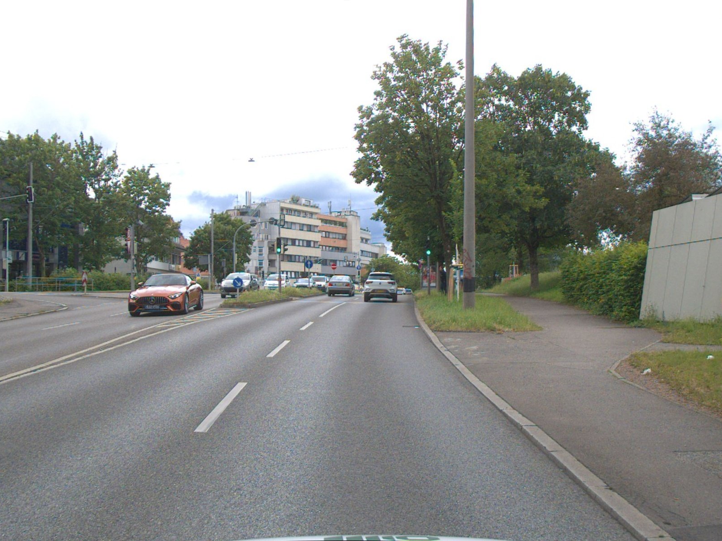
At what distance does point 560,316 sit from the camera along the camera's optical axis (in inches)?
949

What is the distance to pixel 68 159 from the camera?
65871 millimetres

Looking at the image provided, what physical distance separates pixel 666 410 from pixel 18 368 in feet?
29.7

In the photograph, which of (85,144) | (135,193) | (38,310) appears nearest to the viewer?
(38,310)

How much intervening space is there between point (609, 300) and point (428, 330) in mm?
8315

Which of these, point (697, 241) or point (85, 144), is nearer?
point (697, 241)

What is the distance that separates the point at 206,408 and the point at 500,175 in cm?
2913

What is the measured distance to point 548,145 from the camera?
135ft

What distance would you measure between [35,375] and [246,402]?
3.68 meters

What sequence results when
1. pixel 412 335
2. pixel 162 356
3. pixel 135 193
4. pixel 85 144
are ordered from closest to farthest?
pixel 162 356 < pixel 412 335 < pixel 85 144 < pixel 135 193

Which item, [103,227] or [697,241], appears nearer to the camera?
[697,241]

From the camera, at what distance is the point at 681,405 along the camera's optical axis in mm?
8027

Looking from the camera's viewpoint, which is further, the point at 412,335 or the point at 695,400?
the point at 412,335

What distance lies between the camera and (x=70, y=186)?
65.2 metres

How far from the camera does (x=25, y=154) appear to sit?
63.4 m

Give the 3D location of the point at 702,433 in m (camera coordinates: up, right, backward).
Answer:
(-1.41, 3.11, -6.71)

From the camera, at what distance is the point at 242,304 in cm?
2891

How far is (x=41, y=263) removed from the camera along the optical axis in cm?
6440

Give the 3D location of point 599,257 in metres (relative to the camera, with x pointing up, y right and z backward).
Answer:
(0.44, 8.39, -25.93)

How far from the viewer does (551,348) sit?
567 inches

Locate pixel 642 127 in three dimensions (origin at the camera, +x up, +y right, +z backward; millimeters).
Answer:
(5347, 11042, -28834)

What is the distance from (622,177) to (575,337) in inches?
563

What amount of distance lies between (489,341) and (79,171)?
60288mm
